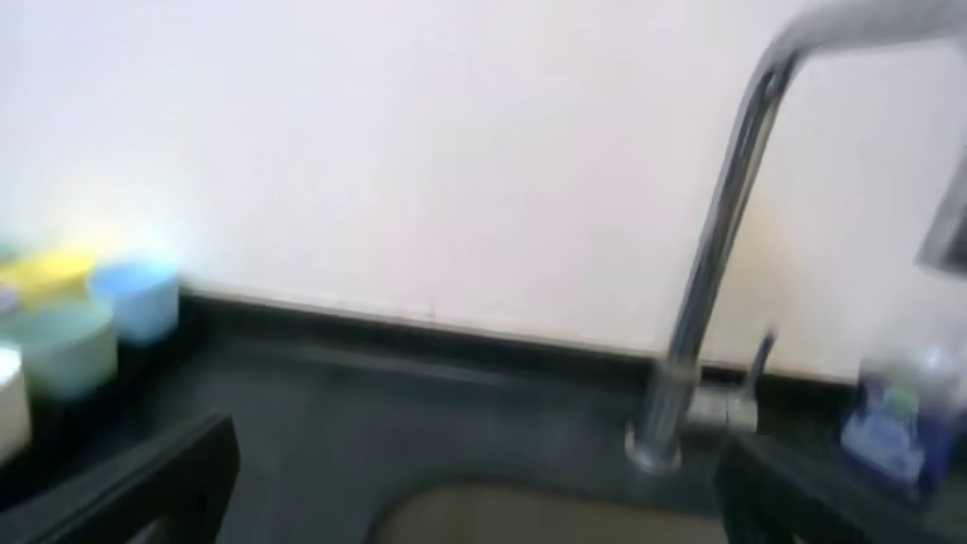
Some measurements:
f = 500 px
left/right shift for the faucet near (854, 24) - right by 20 cm
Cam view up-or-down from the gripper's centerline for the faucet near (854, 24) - up
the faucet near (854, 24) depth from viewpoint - 27 cm
